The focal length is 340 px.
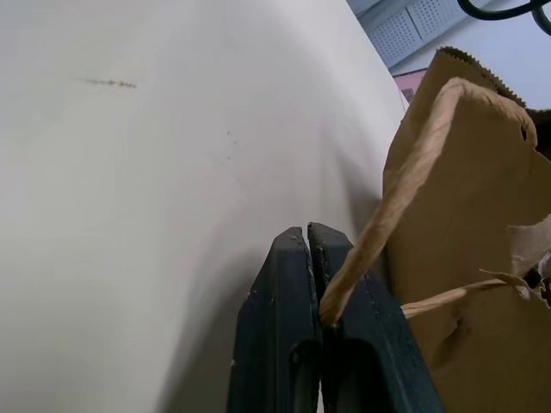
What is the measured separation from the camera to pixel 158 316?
3.06 inches

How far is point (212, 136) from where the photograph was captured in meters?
0.118

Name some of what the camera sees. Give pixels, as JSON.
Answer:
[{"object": "creased brown paper bag", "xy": [473, 249]}, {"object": "cream tabletop", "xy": [156, 172]}]

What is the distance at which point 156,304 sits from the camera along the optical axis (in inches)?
3.08

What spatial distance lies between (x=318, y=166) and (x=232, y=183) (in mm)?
76

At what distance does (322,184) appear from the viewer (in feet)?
0.576

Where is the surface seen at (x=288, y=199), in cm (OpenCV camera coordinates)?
(0.8, -0.3, 14.2)

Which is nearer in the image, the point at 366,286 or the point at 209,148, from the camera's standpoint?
the point at 366,286

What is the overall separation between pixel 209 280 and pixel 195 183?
0.096 feet

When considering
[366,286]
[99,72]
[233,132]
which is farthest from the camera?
[233,132]

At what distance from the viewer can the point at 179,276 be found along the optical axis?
0.086 meters

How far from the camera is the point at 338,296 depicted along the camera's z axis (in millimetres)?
63

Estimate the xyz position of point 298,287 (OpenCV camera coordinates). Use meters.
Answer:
(0.005, 0.016, 0.066)

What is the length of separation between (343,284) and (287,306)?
0.011 meters

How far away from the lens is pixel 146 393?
6.9cm

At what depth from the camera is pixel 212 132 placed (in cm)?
11.9

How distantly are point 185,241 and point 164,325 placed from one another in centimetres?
2.3

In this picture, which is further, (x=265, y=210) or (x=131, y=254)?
(x=265, y=210)
